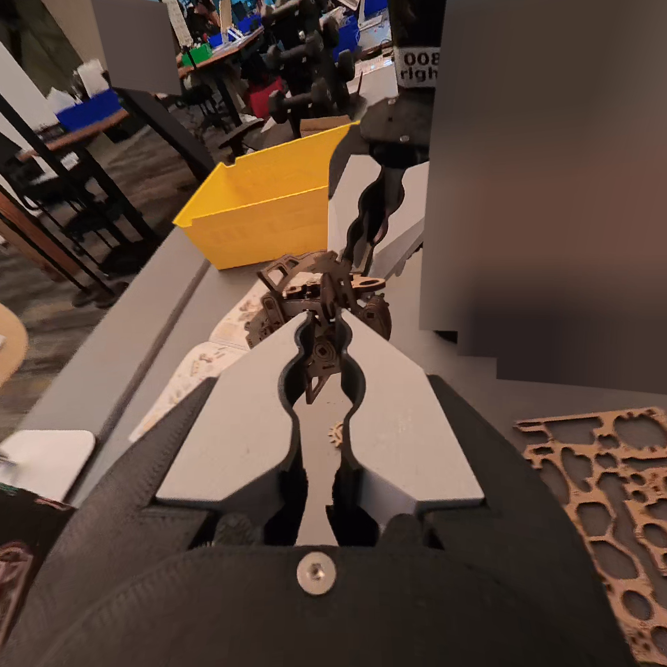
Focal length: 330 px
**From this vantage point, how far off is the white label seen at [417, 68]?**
221 mm

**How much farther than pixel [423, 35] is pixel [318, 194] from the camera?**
235 mm

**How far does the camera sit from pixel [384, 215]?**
247 mm

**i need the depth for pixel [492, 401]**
287 mm

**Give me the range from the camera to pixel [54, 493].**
343 mm

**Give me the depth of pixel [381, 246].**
187 mm

